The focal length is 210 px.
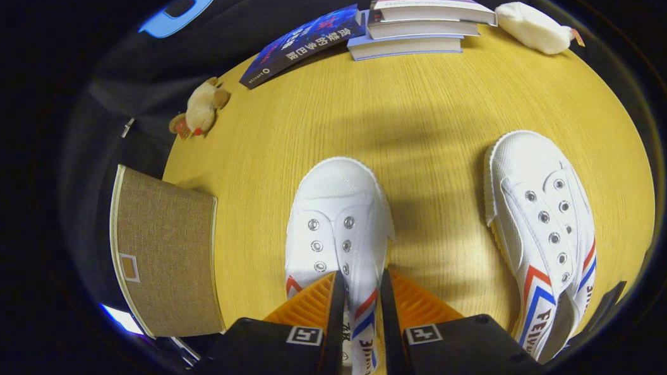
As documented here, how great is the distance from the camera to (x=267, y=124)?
11.85 inches

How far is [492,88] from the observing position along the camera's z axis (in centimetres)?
15.9

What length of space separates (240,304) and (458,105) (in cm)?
39.9

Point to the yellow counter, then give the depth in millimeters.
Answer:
(422, 108), 191 millimeters

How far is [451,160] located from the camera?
0.164m

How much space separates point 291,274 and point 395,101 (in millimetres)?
226

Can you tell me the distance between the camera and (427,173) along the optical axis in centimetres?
17.2

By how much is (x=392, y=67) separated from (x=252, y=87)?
296 millimetres

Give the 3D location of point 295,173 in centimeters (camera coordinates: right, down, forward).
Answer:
(-4.6, -1.8, 24.2)

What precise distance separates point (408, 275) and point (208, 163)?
0.405m

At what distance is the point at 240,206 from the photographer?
0.273m

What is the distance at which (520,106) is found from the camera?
13.8 cm

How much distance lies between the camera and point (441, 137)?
17.4 cm

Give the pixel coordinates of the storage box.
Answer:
[167,250]

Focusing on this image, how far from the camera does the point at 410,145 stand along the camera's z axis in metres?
0.187

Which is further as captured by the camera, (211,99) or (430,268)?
(211,99)

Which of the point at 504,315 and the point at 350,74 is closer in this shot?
the point at 504,315

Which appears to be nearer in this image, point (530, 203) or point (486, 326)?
point (486, 326)

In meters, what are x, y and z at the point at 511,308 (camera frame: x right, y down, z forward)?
(0.150, 0.124, 0.097)
